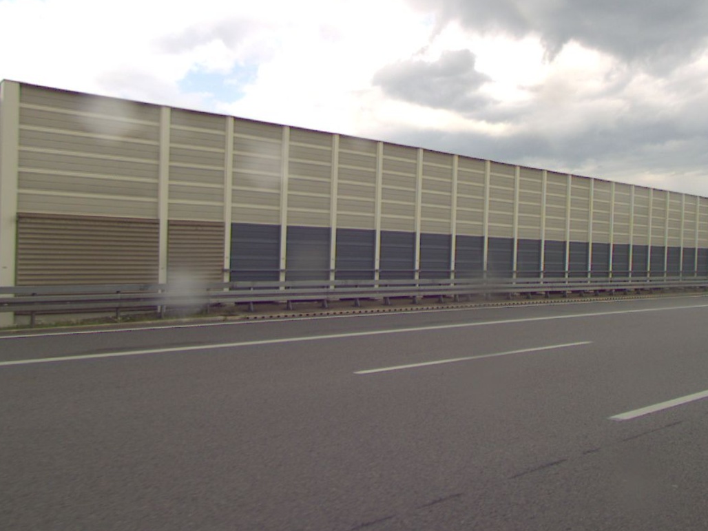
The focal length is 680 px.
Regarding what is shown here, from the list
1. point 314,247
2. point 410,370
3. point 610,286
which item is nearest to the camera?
point 410,370

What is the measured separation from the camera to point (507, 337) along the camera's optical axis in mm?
13769

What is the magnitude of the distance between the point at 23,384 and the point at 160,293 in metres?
8.78

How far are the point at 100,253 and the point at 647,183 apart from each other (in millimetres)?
29293

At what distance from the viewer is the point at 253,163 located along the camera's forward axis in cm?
2051

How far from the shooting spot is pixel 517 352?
1140 centimetres

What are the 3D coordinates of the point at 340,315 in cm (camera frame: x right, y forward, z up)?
(-37, 1880, -132)

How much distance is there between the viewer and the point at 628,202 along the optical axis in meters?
35.2

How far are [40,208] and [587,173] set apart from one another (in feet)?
81.3

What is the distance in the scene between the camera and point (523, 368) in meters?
9.70

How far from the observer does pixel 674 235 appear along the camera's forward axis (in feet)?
127

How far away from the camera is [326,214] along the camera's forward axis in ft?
73.4

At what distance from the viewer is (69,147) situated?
672 inches

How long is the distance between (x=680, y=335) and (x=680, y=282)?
24.3 meters

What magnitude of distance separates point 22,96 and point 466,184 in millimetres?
16329

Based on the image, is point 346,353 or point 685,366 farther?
point 346,353

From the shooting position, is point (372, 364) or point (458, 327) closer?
point (372, 364)

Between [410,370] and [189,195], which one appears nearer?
[410,370]

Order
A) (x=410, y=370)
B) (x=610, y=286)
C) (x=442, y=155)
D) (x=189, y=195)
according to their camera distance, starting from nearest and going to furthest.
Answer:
1. (x=410, y=370)
2. (x=189, y=195)
3. (x=442, y=155)
4. (x=610, y=286)

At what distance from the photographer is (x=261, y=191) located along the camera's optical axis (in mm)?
20731

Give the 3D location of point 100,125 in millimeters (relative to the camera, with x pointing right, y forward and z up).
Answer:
(-6559, 17584, 3503)

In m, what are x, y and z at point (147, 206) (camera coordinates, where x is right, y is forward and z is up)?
(-5.60, 18.44, 1.55)

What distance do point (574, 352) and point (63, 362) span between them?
8.05 metres
